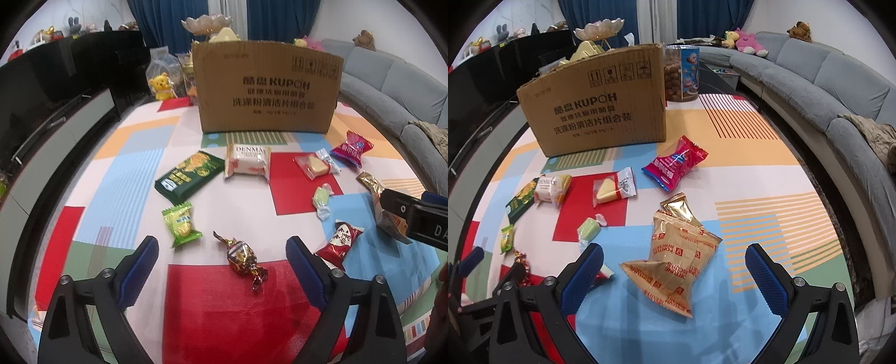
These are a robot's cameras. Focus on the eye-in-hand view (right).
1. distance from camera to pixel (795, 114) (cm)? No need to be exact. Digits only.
73
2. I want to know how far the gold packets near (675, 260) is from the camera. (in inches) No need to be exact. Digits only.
5
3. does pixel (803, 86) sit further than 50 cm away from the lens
Yes
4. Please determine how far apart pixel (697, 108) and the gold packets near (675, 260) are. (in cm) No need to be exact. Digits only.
34
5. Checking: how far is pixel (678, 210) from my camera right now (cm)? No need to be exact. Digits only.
18
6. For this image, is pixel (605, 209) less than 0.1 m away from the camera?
No
